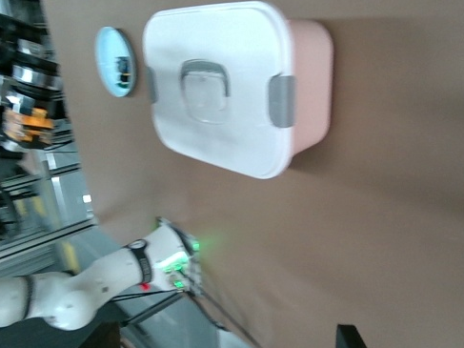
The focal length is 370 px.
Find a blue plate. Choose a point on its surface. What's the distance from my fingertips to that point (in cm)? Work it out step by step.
Where the fingertips would meet: at (231, 333), depth ≈ 16.4 cm
Blue plate: at (114, 54), depth ≈ 102.7 cm
Ahead = object depth − fingertip depth = 102.7 − 16.4 = 86.3 cm
Right of the fingertips ≈ -38.4 cm
Down from the fingertips ≈ -46.3 cm
Straight-line distance = √(ahead² + right² + down²) = √(86.3² + (-38.4)² + (-46.3)²) = 105.2 cm
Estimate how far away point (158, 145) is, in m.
1.034
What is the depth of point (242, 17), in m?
0.475
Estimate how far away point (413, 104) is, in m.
0.509
